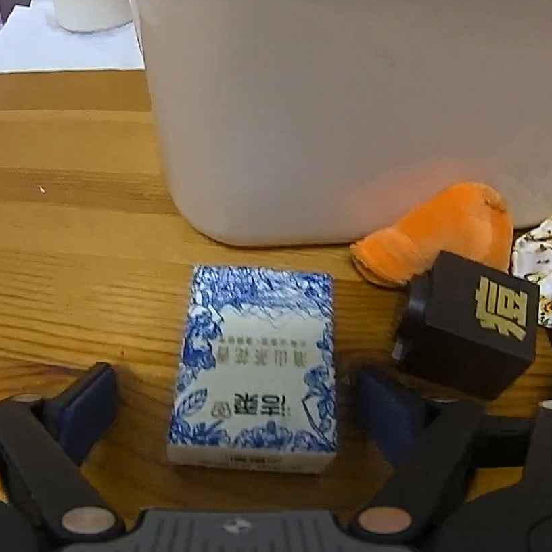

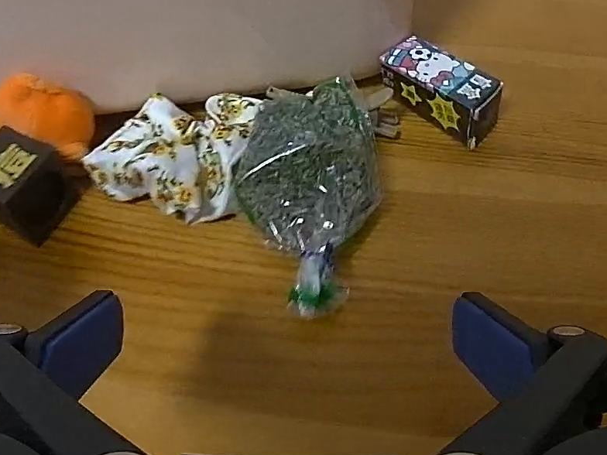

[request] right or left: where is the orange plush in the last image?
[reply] left
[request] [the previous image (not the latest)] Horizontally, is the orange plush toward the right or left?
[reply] right
